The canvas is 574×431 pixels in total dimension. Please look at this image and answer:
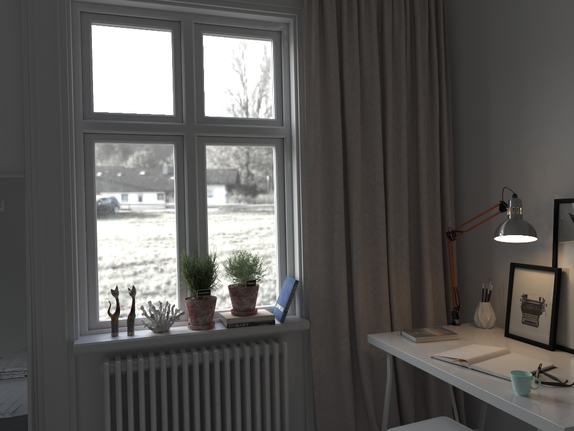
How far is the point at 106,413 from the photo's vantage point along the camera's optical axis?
6.93 feet

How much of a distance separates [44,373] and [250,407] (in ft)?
3.01

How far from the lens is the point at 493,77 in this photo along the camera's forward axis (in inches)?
96.9

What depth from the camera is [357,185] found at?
8.08 ft

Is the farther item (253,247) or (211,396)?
(253,247)

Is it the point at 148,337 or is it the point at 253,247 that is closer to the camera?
the point at 148,337

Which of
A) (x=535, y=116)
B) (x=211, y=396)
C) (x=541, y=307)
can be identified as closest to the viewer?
(x=541, y=307)

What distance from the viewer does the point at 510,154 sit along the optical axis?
2.36m

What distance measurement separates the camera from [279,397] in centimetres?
245

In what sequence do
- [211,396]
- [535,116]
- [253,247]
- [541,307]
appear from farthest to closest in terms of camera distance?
[253,247], [211,396], [535,116], [541,307]

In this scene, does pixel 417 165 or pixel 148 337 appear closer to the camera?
pixel 148 337

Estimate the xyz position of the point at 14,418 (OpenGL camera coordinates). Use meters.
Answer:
(-1.11, -0.84, -2.04)

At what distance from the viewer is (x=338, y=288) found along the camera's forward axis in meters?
2.46

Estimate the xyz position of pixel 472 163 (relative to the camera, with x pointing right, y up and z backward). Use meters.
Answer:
(0.98, 0.27, -2.62)

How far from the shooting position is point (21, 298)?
81.7 inches

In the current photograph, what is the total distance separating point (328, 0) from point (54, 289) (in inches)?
73.6

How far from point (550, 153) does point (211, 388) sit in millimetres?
1873

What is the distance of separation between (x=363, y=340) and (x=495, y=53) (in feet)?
5.10

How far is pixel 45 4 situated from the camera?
7.02 feet

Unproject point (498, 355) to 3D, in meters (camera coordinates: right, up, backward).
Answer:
(0.81, -0.54, -1.91)

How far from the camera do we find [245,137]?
8.35 feet

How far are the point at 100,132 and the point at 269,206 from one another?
2.96 ft

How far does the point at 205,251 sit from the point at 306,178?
24.4 inches
